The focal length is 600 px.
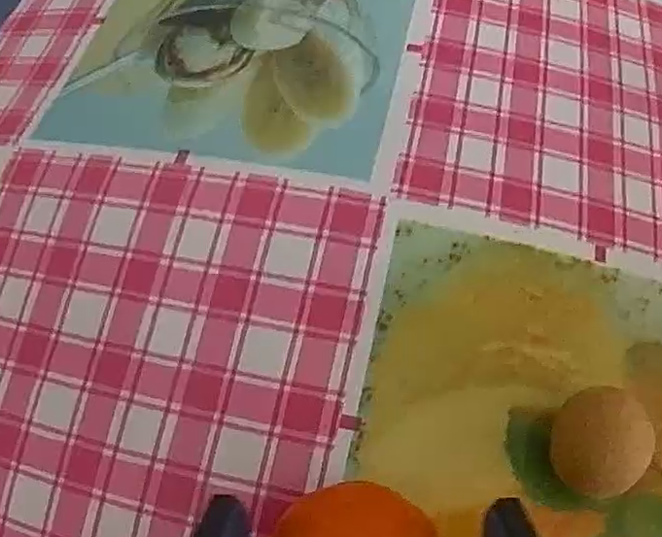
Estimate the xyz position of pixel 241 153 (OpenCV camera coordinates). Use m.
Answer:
(-0.026, -0.034, 0.172)

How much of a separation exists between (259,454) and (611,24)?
195 mm

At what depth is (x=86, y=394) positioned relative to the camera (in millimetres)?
144

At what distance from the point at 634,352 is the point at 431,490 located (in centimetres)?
6.7

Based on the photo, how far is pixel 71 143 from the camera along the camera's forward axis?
0.18 meters

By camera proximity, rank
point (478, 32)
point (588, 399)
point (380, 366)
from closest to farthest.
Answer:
point (588, 399), point (380, 366), point (478, 32)

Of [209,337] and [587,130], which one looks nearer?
[209,337]

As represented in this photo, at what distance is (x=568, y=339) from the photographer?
14.7 centimetres

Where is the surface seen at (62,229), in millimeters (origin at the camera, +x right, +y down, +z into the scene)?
(-79, -13, 164)

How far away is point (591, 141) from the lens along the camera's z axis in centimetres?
17.4

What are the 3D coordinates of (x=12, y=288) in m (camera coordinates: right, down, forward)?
(-0.093, 0.003, 0.157)

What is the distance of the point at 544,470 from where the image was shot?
13.3cm

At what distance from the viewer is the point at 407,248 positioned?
15.8 centimetres

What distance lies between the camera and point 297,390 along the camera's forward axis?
143 mm

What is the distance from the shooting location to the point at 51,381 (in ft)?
0.48

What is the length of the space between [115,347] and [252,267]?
0.04m

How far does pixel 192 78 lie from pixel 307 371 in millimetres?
105

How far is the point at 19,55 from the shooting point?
19.9 centimetres

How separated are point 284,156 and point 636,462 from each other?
124 millimetres

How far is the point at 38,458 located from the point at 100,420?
2.1 cm

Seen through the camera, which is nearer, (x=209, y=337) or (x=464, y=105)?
(x=209, y=337)

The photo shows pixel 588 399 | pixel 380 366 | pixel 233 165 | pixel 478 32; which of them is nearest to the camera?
pixel 588 399

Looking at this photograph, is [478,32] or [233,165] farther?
[478,32]
